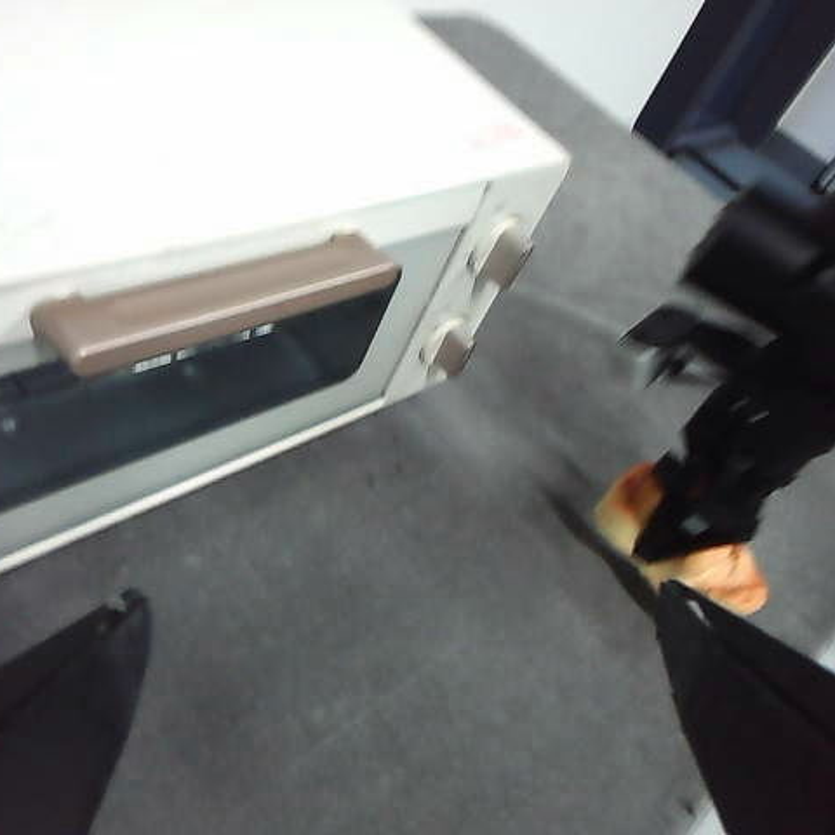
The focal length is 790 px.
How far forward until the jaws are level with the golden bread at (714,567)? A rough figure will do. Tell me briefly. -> Around 290 millimetres forward.
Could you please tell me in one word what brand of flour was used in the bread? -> Unknown
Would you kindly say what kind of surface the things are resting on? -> A dark grey, flat surface
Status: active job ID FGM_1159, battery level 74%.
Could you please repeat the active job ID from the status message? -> FGM_1159
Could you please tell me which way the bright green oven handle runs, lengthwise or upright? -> The handle is brownish, not green; it runs lengthwise.
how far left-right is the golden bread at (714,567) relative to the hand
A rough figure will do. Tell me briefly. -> 175 millimetres right, approximately.
